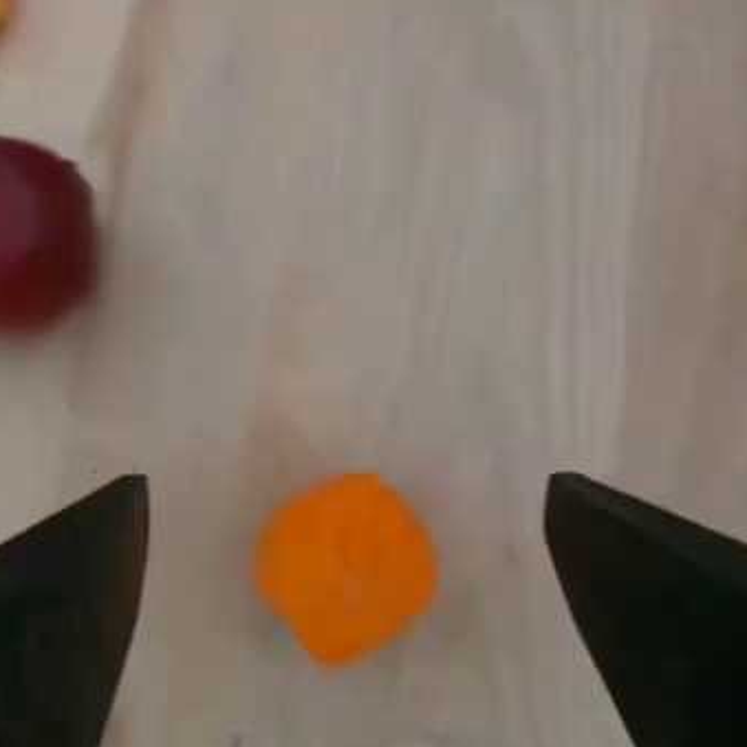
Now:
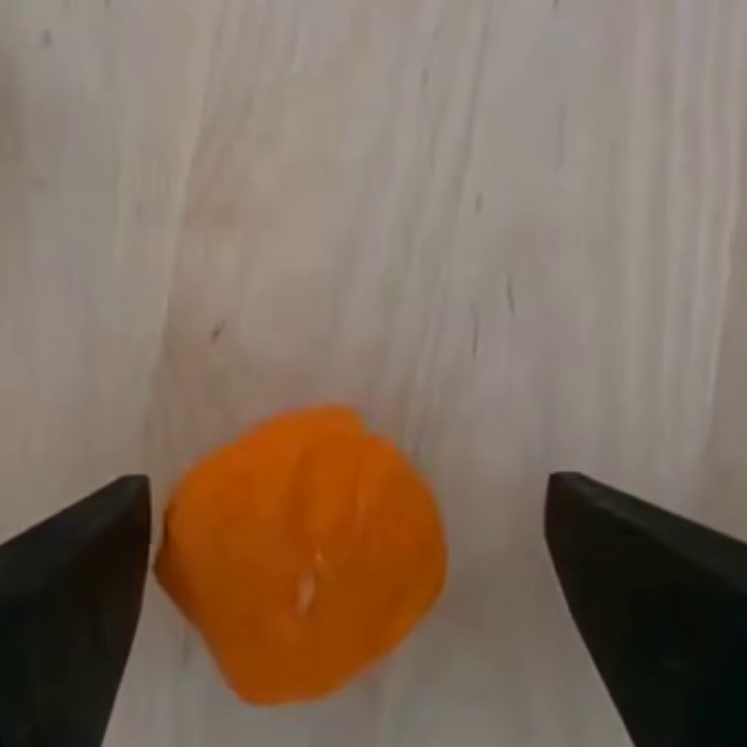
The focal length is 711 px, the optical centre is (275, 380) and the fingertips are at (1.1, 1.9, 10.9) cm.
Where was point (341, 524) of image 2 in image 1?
[369, 548]
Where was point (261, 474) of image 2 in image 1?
[317, 518]
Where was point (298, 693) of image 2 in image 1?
[345, 653]
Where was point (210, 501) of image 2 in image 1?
[286, 535]
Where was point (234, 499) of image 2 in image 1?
[301, 534]
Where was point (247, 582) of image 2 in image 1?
[314, 583]
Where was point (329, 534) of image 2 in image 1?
[362, 555]
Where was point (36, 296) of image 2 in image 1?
[162, 402]
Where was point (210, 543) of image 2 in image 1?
[287, 561]
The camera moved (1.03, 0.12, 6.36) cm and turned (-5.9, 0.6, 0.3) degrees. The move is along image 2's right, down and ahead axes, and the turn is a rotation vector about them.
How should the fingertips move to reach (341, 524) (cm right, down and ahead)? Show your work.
Match in image 1: (369, 548)
Lens distortion: small
With the camera's turn undone = (369, 548) rotated by (5.9, -0.6, -0.3) degrees = (360, 472)
Shift in y = 472 - 524 = -52 px
Pixels from centre = 472 - 380 = 92 px
Depth = (focal length * move down - pixels from centre * move ahead) / shift = (711 * 0.12 - 92 * 6.36) / (-52) = (85.32 - 585.12) / (-52) = -499.8 / (-52) = 9.6 cm
Right of the camera = (x - centre x) * depth / focal length = (341 - 275) * 9.6 / 711 = 0.9 cm
Down from the camera = (y - centre y) * depth / focal length = (524 - 380) * 9.6 / 711 = 1.9 cm
From the fingertips = (right, down, depth) - fingertips = (0.9, 1.9, 9.6) - (1.1, 1.9, 10.9) = (-0.2, 0.0, -1.3) cm
Between the fingers? yes
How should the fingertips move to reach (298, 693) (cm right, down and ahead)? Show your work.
Match in image 1: (345, 653)
Lens distortion: small
With the camera's turn undone = (345, 653) rotated by (5.9, -0.6, -0.3) degrees = (336, 571)
Shift in y = 571 - 693 = -122 px
Pixels from centre = 571 - 380 = 191 px
Depth = (focal length * move down - pixels from centre * move ahead) / shift = (711 * 0.12 - 191 * 6.36) / (-122) = (85.32 - 1214.76) / (-122) = -1129.44 / (-122) = 9.3 cm
Right of the camera = (x - centre x) * depth / focal length = (298 - 275) * 9.3 / 711 = 0.3 cm
Down from the camera = (y - centre y) * depth / focal length = (693 - 380) * 9.3 / 711 = 4.1 cm
From the fingertips = (right, down, depth) - fingertips = (0.3, 4.1, 9.3) - (1.1, 1.9, 10.9) = (-0.8, 2.2, -1.6) cm
Between the fingers? maybe
